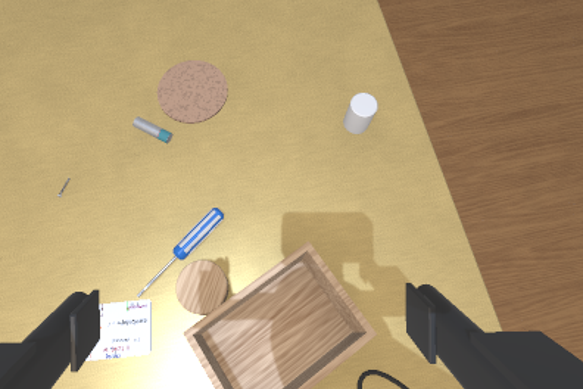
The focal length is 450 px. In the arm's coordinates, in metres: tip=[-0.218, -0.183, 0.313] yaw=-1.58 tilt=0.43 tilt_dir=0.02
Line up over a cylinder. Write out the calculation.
Cylinder: at (202, 288)
Going straight down, the gripper lands at: (257, 323)
Offset right in the image ≈ -0.056 m
Offset up in the image ≈ 0.035 m
Image right, in the arm's axes = (cos(yaw), sin(yaw)) = (cos(-1.58), sin(-1.58)) = (-0.009, -1.000)
Image up, in the arm's axes = (-sin(yaw), cos(yaw)) = (1.000, -0.009)
Move = offset right × image right + offset up × image up = -0.056 × (-0.009, -1.000) + 0.035 × (1.000, -0.009) = (0.036, 0.056) m
Goal = tip + move = (-0.218, -0.183) + (0.036, 0.056) = (-0.182, -0.127) m
Length of the move = √(0.036² + 0.056²) = 0.067 m
Already lined up (within 0.02 m)? 0.067 ≥ 0.02, so no
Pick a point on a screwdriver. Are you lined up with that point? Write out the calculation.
Screwdriver: at (192, 239)
Going straight down, the gripper lands at: (257, 323)
Offset right in the image ≈ -0.071 m
Offset up in the image ≈ 0.087 m
Image right, in the arm's axes = (cos(yaw), sin(yaw)) = (cos(-1.58), sin(-1.58)) = (-0.009, -1.000)
Image up, in the arm's axes = (-sin(yaw), cos(yaw)) = (1.000, -0.009)
Move = offset right × image right + offset up × image up = -0.071 × (-0.009, -1.000) + 0.087 × (1.000, -0.009) = (0.088, 0.070) m
Goal = tip + move = (-0.218, -0.183) + (0.088, 0.070) = (-0.130, -0.113) m
Length of the move = √(0.088² + 0.070²) = 0.112 m
Lined up (within 0.02 m)? 0.112 ≥ 0.02, so no
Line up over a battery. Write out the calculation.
Battery: at (152, 130)
Going straight down, the gripper lands at: (257, 323)
Offset right in the image ≈ -0.125 m
Offset up in the image ≈ 0.221 m
Image right, in the arm's axes = (cos(yaw), sin(yaw)) = (cos(-1.58), sin(-1.58)) = (-0.009, -1.000)
Image up, in the arm's axes = (-sin(yaw), cos(yaw)) = (1.000, -0.009)
Move = offset right × image right + offset up × image up = -0.125 × (-0.009, -1.000) + 0.221 × (1.000, -0.009) = (0.222, 0.123) m
Goal = tip + move = (-0.218, -0.183) + (0.222, 0.123) = (0.004, -0.060) m
Length of the move = √(0.222² + 0.123²) = 0.254 m
Already lined up (within 0.02 m)? 0.254 ≥ 0.02, so no
